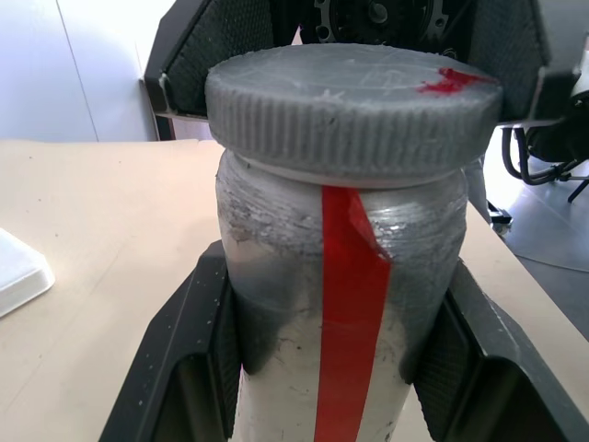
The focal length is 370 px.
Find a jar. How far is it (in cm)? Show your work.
Location: (342, 305)
Endpoints: (223, 243), (460, 243)
Size in the image = 460 - 223 = 237 px
Physical size ≈ 4.1 cm
Depth = focal length × physical size / size in the image = 370 × 4.1 / 237 = 6.4 cm
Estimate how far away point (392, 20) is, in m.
0.102
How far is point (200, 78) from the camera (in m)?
0.062
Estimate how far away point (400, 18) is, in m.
0.101
